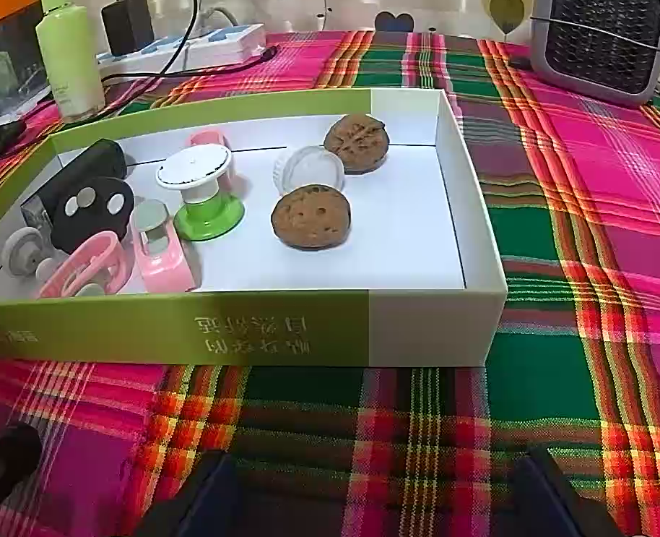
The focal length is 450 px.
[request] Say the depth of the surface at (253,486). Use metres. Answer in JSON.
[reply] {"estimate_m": 0.112}
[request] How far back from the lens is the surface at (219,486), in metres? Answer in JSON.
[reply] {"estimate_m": 0.092}
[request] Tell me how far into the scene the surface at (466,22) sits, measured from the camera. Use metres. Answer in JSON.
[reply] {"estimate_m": 0.476}
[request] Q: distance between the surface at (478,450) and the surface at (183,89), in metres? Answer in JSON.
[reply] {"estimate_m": 0.363}
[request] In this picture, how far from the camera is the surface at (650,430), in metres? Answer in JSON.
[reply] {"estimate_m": 0.109}
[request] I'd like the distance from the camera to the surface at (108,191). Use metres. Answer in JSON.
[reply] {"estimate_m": 0.194}
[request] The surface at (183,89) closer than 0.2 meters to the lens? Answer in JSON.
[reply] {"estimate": false}
